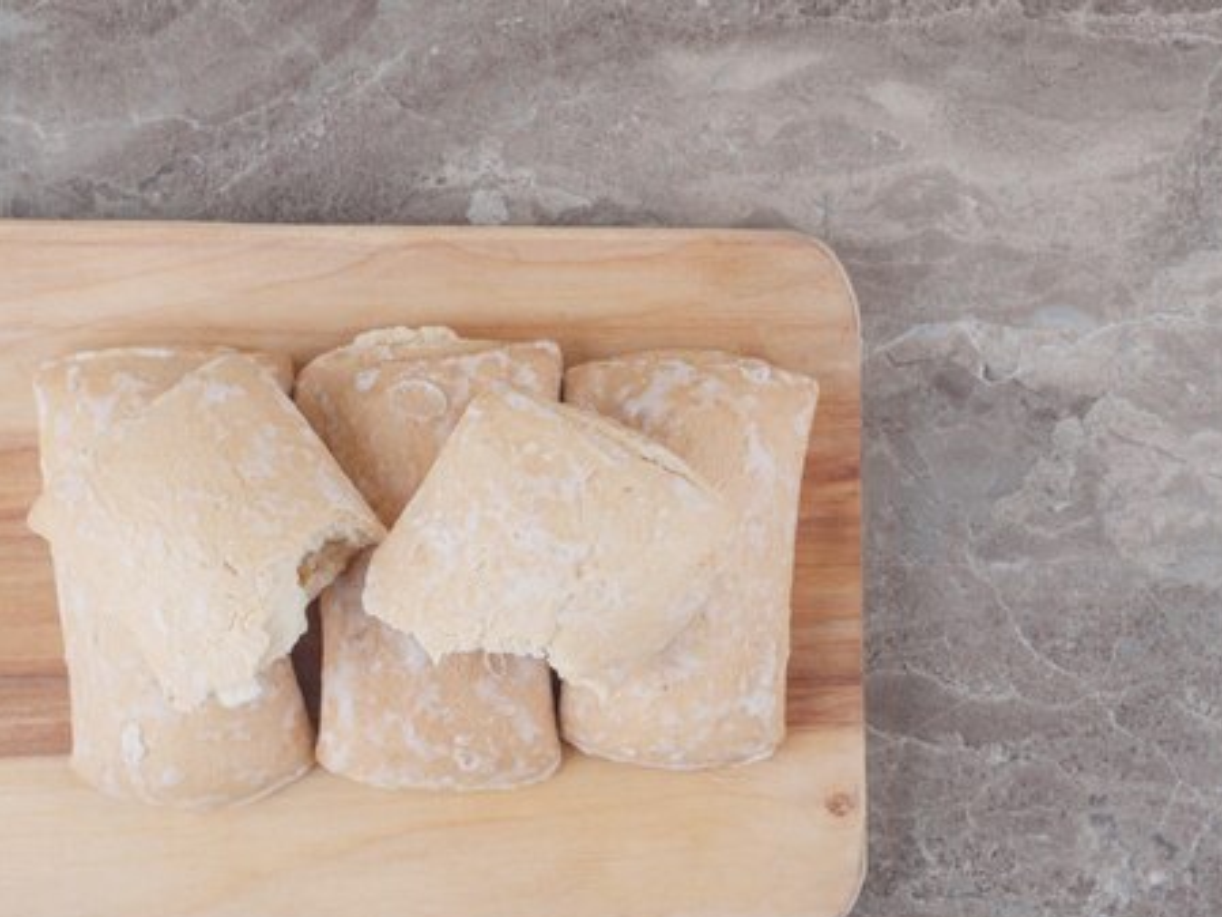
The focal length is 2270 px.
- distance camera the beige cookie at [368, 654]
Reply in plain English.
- It's roughly 0.515 meters from the lens.
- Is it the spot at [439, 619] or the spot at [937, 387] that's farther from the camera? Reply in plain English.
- The spot at [937, 387] is the more distant one.
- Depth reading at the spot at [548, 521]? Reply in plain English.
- It's roughly 0.490 meters from the lens.
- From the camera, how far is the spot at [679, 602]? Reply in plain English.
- 0.501 meters from the camera.
